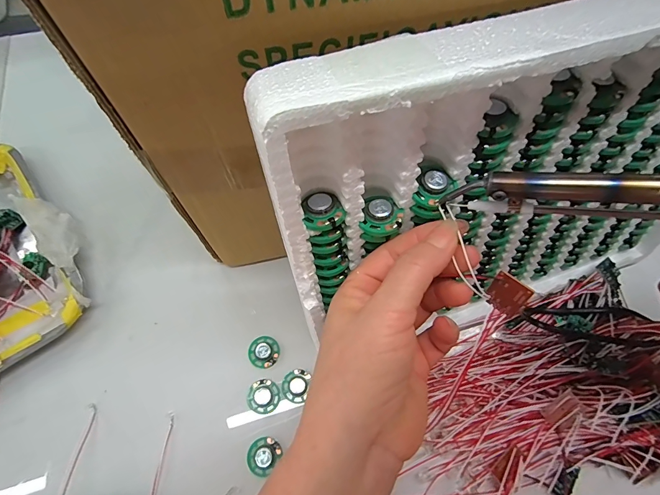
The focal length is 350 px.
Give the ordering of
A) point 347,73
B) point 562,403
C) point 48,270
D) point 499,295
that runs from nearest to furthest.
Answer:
point 347,73, point 499,295, point 562,403, point 48,270

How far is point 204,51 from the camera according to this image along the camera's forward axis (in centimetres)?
16.1

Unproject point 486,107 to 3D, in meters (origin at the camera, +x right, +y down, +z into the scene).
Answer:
(0.075, -0.067, 0.170)

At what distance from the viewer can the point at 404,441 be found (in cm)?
16.5

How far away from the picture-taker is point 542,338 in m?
0.306

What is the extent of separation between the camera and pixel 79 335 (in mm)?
332

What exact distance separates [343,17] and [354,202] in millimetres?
85

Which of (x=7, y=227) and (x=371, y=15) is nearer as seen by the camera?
(x=371, y=15)

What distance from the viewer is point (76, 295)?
32.1 cm

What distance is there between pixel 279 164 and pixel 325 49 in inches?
2.75

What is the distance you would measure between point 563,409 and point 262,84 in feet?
1.036

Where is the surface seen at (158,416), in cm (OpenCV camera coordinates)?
(-14.7, 14.5, 30.4)

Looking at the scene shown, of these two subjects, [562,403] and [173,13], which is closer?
[173,13]

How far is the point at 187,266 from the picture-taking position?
1.207 ft

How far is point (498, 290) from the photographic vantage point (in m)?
0.191

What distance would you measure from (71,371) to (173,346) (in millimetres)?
90

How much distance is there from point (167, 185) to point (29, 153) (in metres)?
0.297

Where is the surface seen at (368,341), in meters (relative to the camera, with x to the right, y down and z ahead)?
(0.018, 0.043, 0.162)

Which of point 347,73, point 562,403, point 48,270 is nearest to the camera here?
point 347,73

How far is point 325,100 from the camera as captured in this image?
0.131 m

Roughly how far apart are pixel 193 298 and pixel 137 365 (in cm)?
7.5

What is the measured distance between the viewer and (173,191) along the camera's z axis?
0.807 ft

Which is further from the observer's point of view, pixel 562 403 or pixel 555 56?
pixel 562 403
